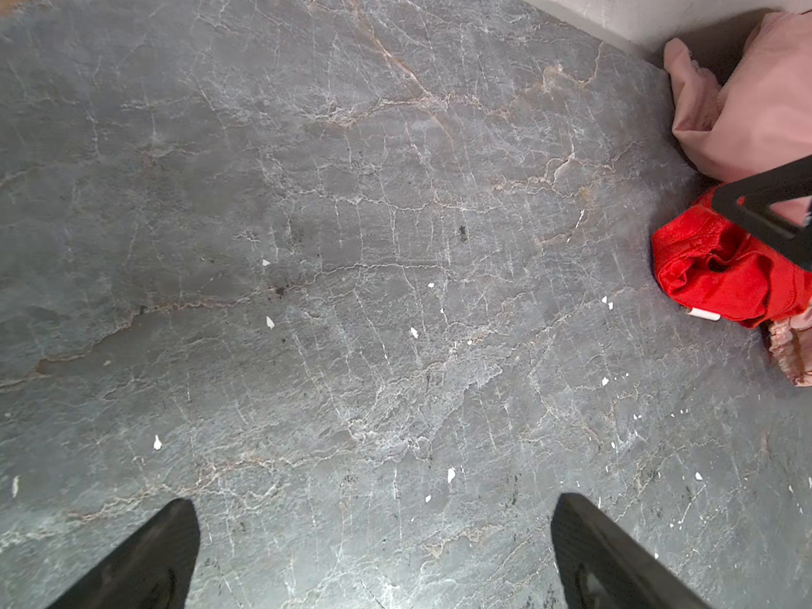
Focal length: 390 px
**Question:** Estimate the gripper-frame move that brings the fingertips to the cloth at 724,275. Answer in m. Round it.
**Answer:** 0.27 m right, 0.03 m down and 0.21 m forward

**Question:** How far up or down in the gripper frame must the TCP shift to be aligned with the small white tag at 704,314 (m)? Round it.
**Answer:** 0.07 m down

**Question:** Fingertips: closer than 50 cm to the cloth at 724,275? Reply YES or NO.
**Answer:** YES

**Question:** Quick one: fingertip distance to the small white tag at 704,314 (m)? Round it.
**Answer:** roughly 0.36 m

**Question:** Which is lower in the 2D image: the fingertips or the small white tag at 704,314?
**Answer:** the fingertips

